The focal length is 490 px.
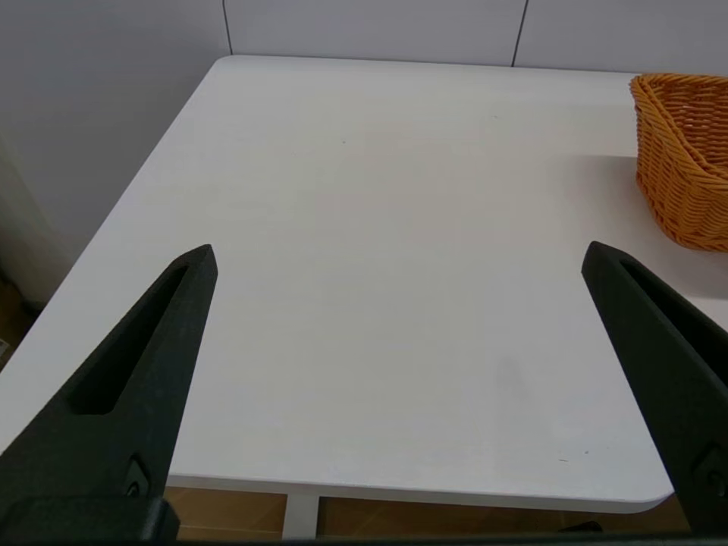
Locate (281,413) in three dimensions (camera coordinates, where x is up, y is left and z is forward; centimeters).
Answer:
(-8.5, 5.0, 29.6)

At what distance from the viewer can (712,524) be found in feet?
0.244

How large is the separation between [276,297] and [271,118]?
272 millimetres

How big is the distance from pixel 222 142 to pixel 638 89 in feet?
1.331

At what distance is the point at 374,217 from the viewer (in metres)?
0.432

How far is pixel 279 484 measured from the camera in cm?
27.1

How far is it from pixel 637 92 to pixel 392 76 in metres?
0.306

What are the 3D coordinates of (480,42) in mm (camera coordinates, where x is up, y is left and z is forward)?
(309, -156, 654)

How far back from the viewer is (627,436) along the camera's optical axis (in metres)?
0.289

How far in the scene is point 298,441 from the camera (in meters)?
0.284

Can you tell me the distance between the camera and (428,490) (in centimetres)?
26.6

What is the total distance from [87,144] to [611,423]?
83.5 cm

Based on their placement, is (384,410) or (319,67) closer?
(384,410)

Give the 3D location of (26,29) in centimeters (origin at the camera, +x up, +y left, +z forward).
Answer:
(33.1, 45.9, 67.0)

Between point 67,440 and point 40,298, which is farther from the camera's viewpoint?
point 40,298

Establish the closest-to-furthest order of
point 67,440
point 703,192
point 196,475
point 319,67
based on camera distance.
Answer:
point 67,440 → point 196,475 → point 703,192 → point 319,67

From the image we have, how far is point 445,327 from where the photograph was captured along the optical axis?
34.5 centimetres

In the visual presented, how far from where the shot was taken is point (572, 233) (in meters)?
0.423

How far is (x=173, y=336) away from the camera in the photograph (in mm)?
91

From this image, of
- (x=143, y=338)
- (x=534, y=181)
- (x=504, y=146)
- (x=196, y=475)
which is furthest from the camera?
(x=504, y=146)

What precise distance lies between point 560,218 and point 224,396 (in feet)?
1.053

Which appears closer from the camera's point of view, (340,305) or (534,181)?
(340,305)

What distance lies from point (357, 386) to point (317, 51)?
0.525 m
